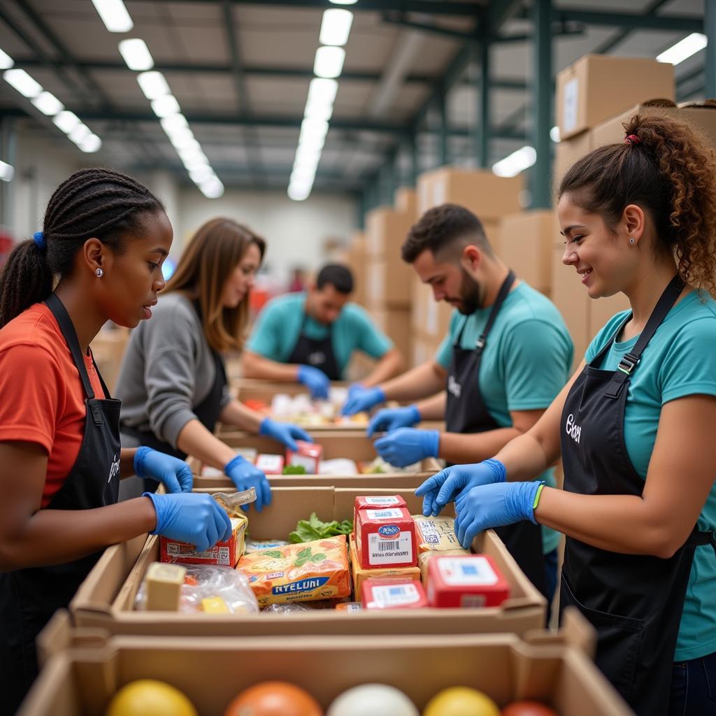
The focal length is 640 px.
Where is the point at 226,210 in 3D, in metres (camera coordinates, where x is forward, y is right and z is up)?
(17.89, -3.68, 4.15)

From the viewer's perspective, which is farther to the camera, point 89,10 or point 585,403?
point 89,10

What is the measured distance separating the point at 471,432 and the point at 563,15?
3916 millimetres

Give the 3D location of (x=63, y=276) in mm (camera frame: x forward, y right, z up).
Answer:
(1426, -660, 182)

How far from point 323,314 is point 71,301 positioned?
2691 millimetres

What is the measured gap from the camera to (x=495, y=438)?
6.88 ft

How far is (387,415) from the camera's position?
99.6 inches

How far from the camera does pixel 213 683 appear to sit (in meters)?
0.99

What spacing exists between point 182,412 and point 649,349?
1.38m

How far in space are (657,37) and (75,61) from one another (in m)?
6.33

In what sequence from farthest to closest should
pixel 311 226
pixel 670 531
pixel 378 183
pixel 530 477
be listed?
pixel 311 226 → pixel 378 183 → pixel 530 477 → pixel 670 531

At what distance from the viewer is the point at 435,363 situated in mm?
3002

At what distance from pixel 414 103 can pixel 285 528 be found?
8.50 metres

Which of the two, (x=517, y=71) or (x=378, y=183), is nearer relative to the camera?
(x=517, y=71)

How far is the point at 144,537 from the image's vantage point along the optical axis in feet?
4.77

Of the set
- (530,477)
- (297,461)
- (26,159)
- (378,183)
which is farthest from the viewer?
(378,183)

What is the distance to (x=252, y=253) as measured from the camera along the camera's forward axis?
2521 millimetres

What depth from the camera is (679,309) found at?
1.32 m

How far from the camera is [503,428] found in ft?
7.00

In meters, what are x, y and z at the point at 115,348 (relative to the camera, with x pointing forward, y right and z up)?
(6.20, -2.36, 0.09)

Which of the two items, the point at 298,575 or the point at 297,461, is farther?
the point at 297,461

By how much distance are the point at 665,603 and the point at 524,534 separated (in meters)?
0.68

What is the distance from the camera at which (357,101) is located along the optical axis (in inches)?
360
